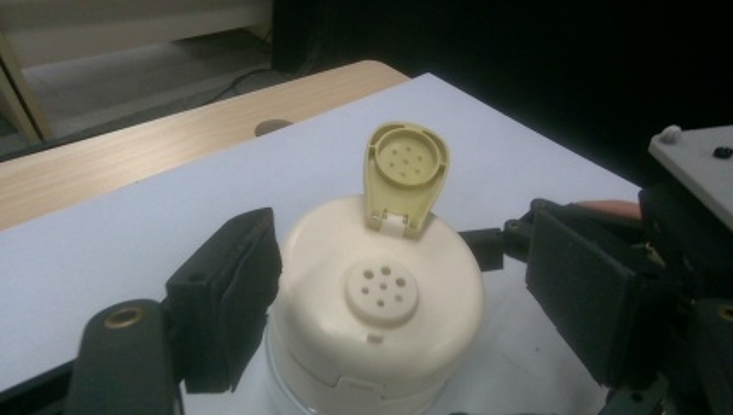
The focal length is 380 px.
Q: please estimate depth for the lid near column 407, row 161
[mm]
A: 146 mm.
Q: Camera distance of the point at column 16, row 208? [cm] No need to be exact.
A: 28 cm.
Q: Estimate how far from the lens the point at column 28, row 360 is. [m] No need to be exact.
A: 0.19 m.
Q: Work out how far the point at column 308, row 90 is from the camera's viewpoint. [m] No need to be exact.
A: 0.48 m.
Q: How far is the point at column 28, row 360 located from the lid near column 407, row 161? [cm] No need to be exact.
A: 22 cm.
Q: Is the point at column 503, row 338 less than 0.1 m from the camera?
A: No.
